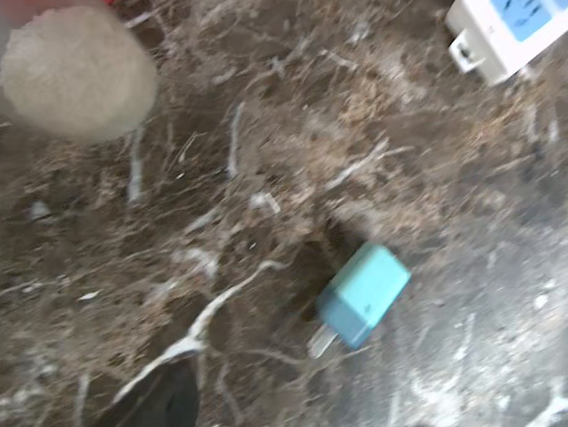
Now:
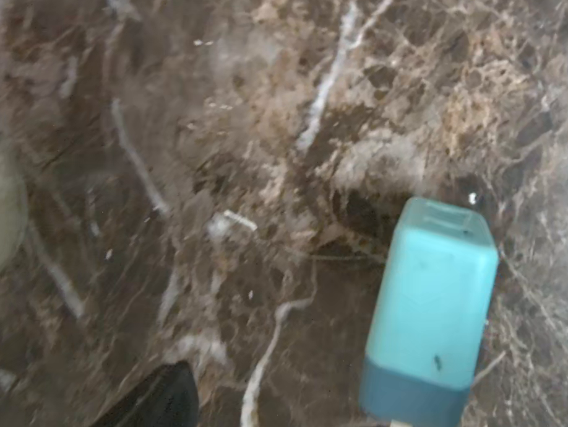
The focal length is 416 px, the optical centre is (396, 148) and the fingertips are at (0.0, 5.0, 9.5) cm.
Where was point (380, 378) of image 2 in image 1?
[338, 302]
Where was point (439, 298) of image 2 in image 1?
[380, 280]
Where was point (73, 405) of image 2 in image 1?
[80, 253]
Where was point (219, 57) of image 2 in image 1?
[311, 121]
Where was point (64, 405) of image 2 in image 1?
[73, 250]
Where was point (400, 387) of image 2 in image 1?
[345, 311]
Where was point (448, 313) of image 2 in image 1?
[381, 288]
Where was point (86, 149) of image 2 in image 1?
[208, 115]
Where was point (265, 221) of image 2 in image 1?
[285, 211]
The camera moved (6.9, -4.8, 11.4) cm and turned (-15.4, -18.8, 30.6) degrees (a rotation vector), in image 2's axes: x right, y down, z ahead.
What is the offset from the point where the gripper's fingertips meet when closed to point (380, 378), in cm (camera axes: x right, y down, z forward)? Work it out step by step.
In image 1: (338, 302)
Lens distortion: small
Without the rotation = (338, 302) rotated by (15.4, 18.8, -30.6) degrees = (526, 163)
Parallax in y = 163 − 378 = -215 px
Pixels from centre = 163 − 148 = 15 px
Depth = (focal length × move down − pixels from centre × move ahead) / parallax = (416 × (-4.8) − 15 × 11.4) / (-215) = (-1996.8 − 171) / (-215) = -2167.8 / (-215) = 10.1 cm
Right of the camera ≈ -0.4 cm
Down from the camera ≈ 5.2 cm
From the fingertips = (right, down, depth) − fingertips = (-0.4, 5.2, 10.1) − (0.0, 5.0, 9.5) = (-0.4, 0.2, 0.6) cm
Between the fingers? yes
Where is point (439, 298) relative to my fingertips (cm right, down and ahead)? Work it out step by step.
In image 1: (380, 280)
Lens distortion: small
Without the rotation = (380, 280) rotated by (15.4, 18.8, -30.6) degrees = (554, 126)
Parallax in y = 126 − 298 = -172 px
Pixels from centre = 126 − 148 = -22 px
Depth = (focal length × move down − pixels from centre × move ahead) / parallax = (416 × (-4.8) − (-22) × 11.4) / (-172) = (-1996.8 − (-250.8)) / (-172) = -1746 / (-172) = 10.2 cm
Right of the camera ≈ 1.1 cm
Down from the camera ≈ 3.4 cm
From the fingertips = (right, down, depth) − fingertips = (1.1, 3.4, 10.2) − (0.0, 5.0, 9.5) = (1.1, -1.6, 0.7) cm
Between the fingers? maybe
